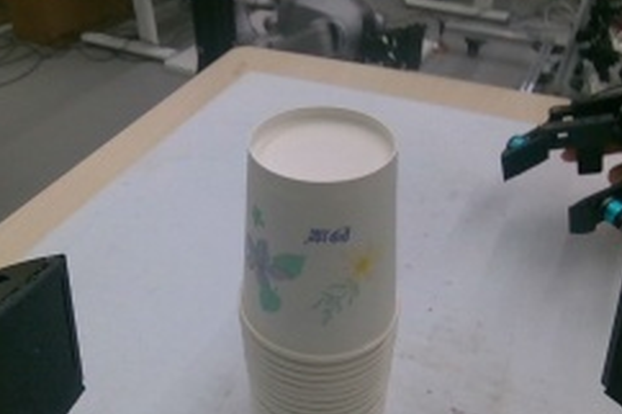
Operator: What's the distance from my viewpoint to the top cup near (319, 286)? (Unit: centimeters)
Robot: 20.5
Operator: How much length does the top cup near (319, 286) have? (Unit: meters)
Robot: 0.098
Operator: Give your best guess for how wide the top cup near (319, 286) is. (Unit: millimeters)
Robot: 54
